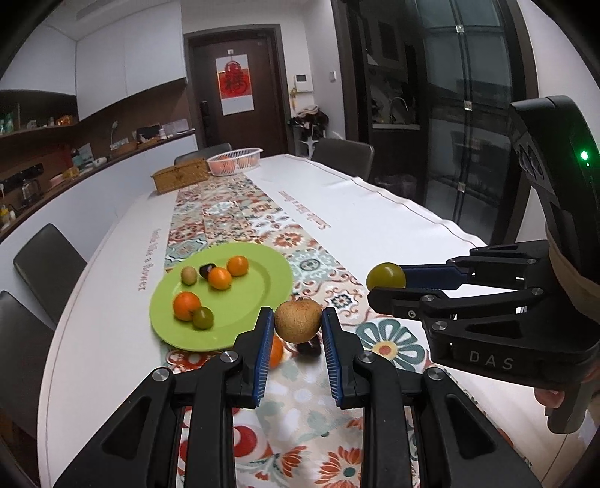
From the lens, the point at (287, 89) is about 74.8 inches away.
The straight-line distance between the point at (222, 326) and the point at (414, 301) is 9.0 inches.
Measured point to point, the point at (436, 329) and the point at (243, 141) are 98.9 inches apart.
The point at (436, 329) is at a depth of 3.3 inches.
Along the camera's viewing axis, the point at (468, 110) is 31.8 inches out.
In the depth comparison of the point at (246, 72) and the point at (414, 301), the closer one is the point at (414, 301).
Along the camera's viewing axis, the point at (222, 326) is 10.6 inches out.
